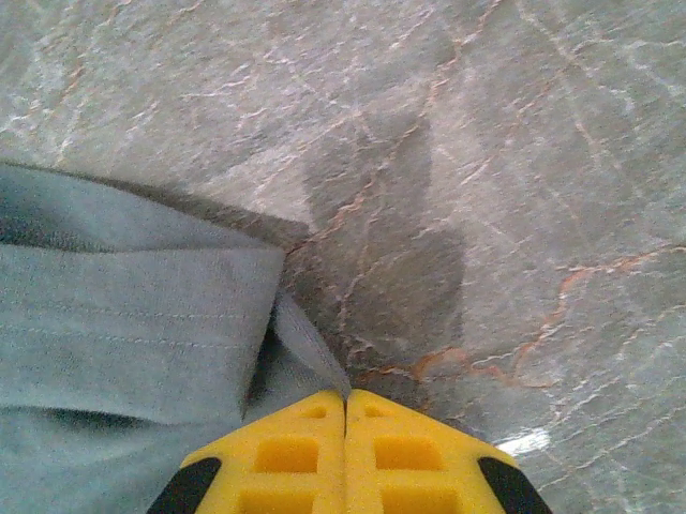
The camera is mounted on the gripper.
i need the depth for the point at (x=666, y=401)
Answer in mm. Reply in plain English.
It's about 121 mm away.
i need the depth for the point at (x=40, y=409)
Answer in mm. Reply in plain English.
It's about 112 mm away.
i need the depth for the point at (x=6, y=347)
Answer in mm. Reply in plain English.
It's about 103 mm away.
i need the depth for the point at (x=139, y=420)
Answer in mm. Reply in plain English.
It's about 110 mm away.
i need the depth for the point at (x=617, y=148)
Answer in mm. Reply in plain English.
It's about 107 mm away.
